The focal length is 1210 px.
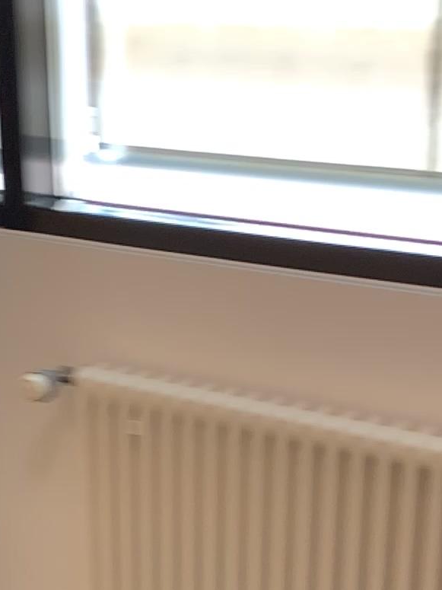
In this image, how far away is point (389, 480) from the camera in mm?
1942

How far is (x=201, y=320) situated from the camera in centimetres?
214

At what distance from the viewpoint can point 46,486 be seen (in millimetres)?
2286

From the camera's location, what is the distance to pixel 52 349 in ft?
7.56

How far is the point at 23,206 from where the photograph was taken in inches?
91.8

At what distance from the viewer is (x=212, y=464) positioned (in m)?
2.09
